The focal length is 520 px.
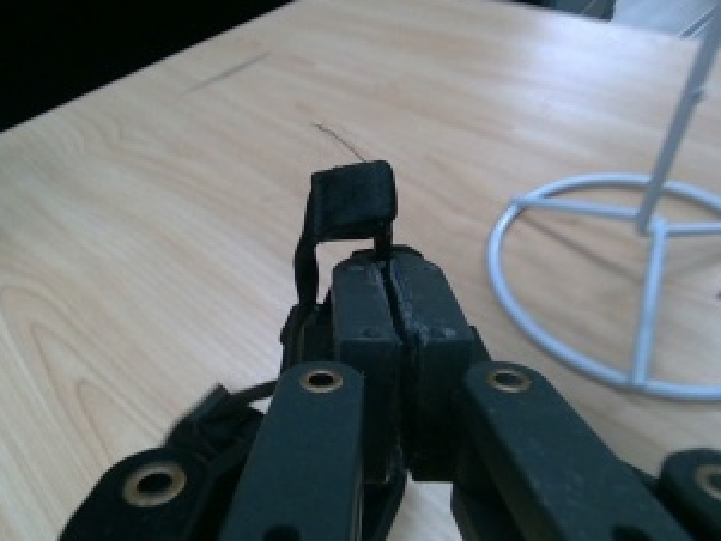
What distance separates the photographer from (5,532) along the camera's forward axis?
0.179 meters

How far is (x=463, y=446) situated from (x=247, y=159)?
0.946 feet

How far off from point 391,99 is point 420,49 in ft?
0.272

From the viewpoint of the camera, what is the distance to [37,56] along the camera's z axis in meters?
0.798

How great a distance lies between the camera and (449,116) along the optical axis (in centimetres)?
35.0

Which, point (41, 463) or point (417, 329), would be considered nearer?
point (417, 329)

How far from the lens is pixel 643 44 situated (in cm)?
40.3

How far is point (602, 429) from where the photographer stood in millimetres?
192

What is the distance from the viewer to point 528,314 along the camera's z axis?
231 mm

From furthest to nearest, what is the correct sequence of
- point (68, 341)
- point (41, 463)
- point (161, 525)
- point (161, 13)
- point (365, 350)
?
point (161, 13)
point (68, 341)
point (41, 463)
point (365, 350)
point (161, 525)

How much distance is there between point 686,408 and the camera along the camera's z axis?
19.5cm

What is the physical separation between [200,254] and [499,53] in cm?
28.6

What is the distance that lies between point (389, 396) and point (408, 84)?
13.57 inches

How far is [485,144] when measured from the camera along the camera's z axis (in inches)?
12.77

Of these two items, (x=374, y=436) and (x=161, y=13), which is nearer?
(x=374, y=436)

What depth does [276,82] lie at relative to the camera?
16.00 inches

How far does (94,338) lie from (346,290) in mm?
190

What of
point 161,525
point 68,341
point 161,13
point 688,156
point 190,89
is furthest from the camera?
point 161,13

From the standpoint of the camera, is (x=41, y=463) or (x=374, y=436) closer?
(x=374, y=436)

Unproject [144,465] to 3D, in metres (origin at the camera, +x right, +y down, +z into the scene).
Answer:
(-0.024, 0.022, 0.057)

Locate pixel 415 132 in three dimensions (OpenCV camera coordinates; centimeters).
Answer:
(3.5, -8.9, 33.9)

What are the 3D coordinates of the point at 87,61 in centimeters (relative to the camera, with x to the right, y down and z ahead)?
(-45.3, -34.8, 84.5)
